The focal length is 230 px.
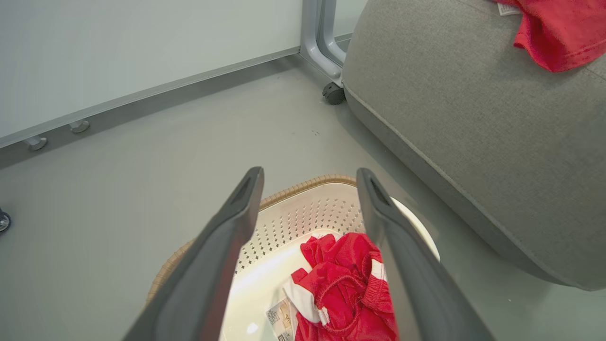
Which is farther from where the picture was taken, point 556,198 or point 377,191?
point 556,198

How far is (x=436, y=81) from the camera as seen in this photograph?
1.093ft

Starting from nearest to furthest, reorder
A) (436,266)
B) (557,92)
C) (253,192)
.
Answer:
(436,266)
(253,192)
(557,92)

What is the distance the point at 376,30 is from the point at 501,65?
0.648 ft

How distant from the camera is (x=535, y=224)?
0.967ft

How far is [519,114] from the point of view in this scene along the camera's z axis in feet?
0.877

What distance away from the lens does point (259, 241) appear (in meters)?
0.340

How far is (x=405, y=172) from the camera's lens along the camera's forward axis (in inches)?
20.57

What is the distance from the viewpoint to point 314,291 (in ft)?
1.042

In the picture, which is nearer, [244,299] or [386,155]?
[244,299]

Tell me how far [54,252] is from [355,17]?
35.61 inches

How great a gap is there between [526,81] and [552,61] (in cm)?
3.0

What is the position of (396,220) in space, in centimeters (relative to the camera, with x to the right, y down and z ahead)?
(3.1, 2.0, 7.9)

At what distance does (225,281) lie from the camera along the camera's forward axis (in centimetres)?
6.8

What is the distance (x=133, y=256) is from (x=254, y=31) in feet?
1.750

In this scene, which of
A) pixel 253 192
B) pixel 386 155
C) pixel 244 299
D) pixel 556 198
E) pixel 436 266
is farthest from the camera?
pixel 386 155

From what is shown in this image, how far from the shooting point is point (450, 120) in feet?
1.100

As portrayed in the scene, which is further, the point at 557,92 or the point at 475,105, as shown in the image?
the point at 475,105

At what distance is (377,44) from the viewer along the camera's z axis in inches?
15.60

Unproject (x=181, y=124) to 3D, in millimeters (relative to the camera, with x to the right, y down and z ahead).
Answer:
(-292, -94, 553)

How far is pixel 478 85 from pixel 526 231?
0.213 meters

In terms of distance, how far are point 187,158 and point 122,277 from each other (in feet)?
0.794

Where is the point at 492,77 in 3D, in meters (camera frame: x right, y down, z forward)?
(0.232, -0.106, 0.279)
